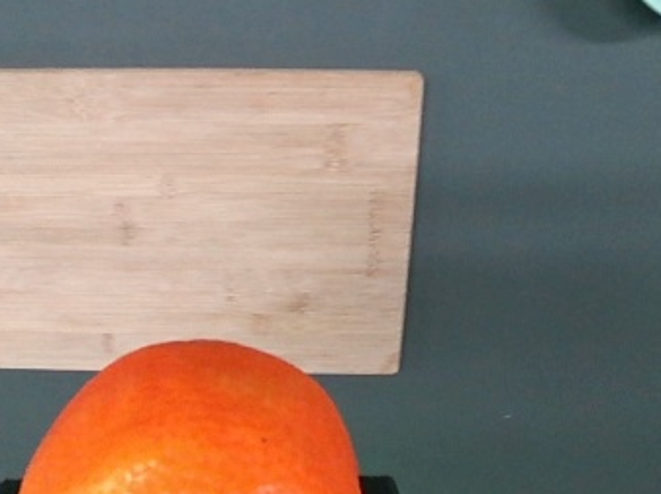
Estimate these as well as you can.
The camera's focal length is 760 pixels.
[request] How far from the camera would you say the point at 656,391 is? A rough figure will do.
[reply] around 66cm
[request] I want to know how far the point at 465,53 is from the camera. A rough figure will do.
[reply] around 55cm
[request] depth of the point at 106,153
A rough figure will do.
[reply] around 54cm
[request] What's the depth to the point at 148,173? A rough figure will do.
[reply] around 55cm
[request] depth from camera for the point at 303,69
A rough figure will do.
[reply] around 54cm
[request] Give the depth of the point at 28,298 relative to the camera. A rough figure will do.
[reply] around 58cm
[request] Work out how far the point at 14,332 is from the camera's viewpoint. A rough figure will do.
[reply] around 58cm
